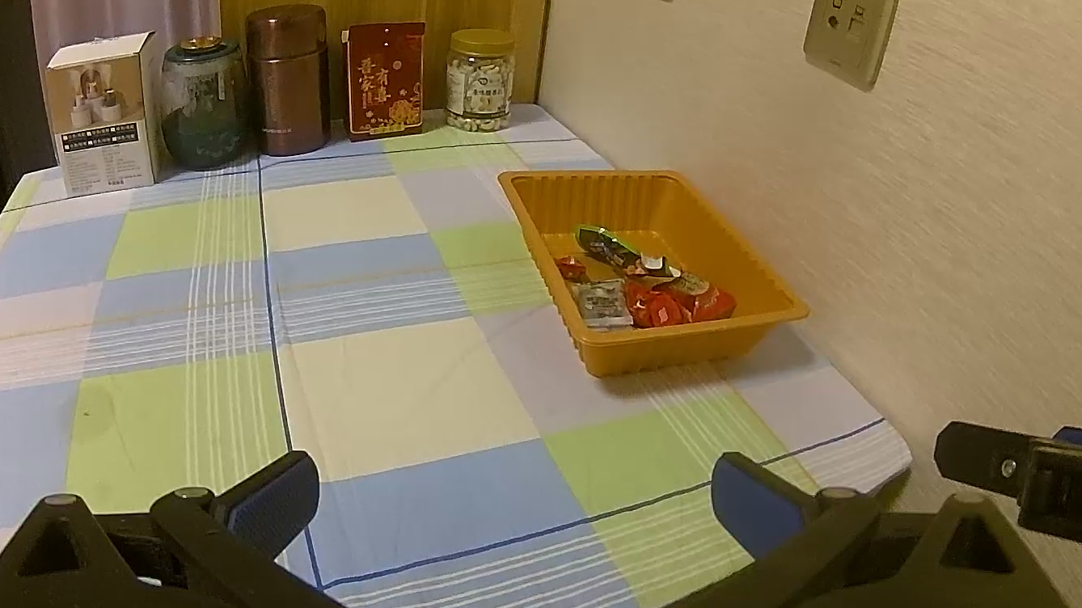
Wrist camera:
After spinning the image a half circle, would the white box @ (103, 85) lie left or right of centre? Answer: Right
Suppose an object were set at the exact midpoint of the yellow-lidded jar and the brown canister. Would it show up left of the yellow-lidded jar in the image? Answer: Yes
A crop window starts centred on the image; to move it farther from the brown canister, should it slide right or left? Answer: Right
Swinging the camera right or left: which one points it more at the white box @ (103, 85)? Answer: Left
